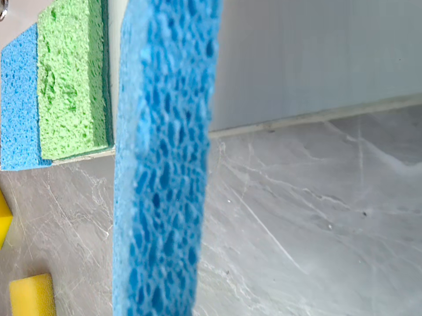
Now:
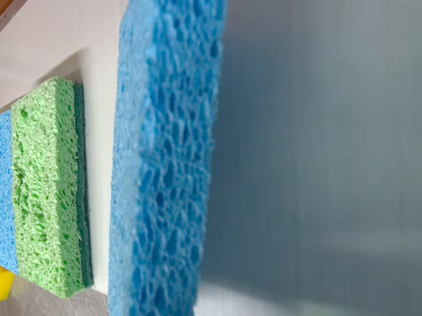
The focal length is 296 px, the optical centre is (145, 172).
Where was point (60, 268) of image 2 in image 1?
[89, 123]
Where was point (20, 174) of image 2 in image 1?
[46, 68]
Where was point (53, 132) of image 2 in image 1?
[86, 14]
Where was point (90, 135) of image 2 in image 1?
[113, 23]
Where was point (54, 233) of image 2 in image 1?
[85, 94]
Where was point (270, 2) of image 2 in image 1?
out of view
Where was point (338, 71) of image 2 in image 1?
out of view
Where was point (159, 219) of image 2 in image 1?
moved
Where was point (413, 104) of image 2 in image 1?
out of view
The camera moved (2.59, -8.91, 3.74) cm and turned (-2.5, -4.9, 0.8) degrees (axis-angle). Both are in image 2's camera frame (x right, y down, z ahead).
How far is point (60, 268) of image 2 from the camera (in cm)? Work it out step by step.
Match in image 1: (89, 123)
Lens distortion: small, but non-square pixels can throw off triangulation
Estimated depth ≈ 16.1 cm
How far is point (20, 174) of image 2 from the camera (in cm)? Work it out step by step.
Match in image 1: (46, 68)
Lens distortion: small, but non-square pixels can throw off triangulation
Estimated depth ≈ 20.2 cm
